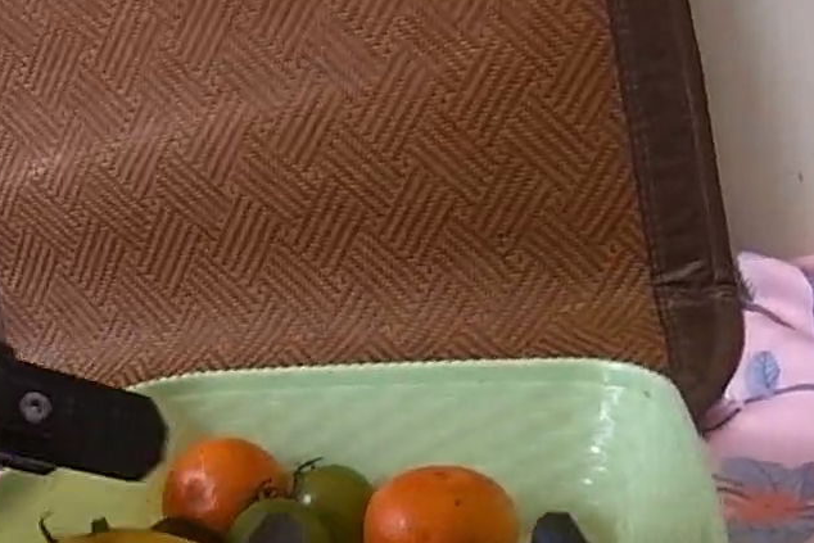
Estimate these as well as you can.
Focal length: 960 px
Input: What's the grasp width for the small orange fruit at pixel (216, 479)? Give it in meters.
Output: Looks like 0.035m.
Input: Checking: how far is the green basket at pixel (601, 444) from my camera right now? Give it in meters.
Output: Somewhere near 0.269m.
Input: In this picture, how far from the camera is the small orange fruit at pixel (216, 479)? Give it in meters.
Output: Depth: 0.268m.
Input: Tell me the distance between the green basket at pixel (601, 444) and the small orange fruit at pixel (216, 479). Give it in meters.
Output: About 0.111m.
